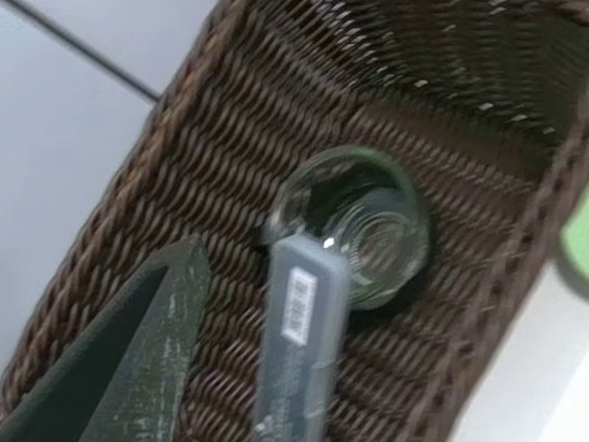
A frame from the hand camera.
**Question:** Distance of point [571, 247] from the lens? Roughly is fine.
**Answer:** About 32 centimeters

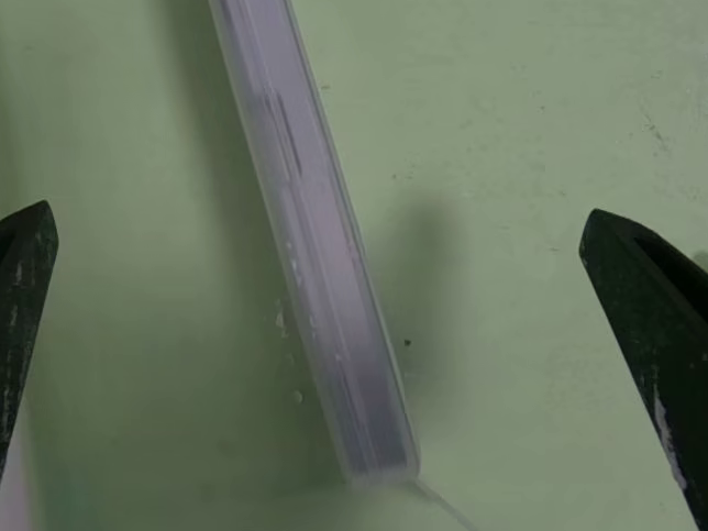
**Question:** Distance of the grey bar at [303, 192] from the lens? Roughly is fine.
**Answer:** About 14 centimeters

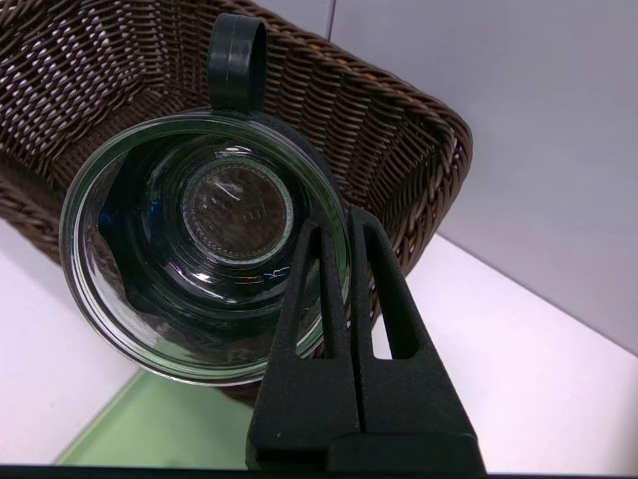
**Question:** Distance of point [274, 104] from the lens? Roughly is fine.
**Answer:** About 31 centimeters

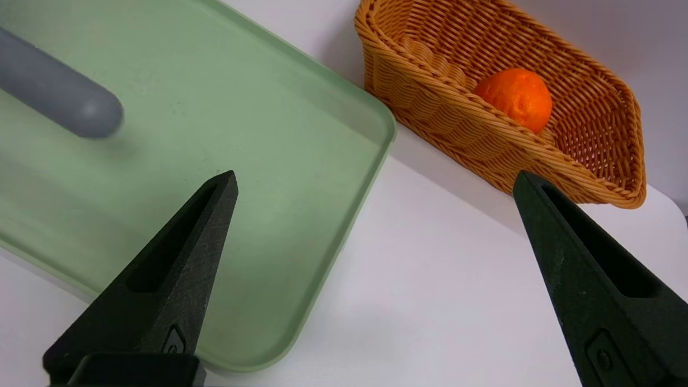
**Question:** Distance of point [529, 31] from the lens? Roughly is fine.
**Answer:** About 40 centimeters

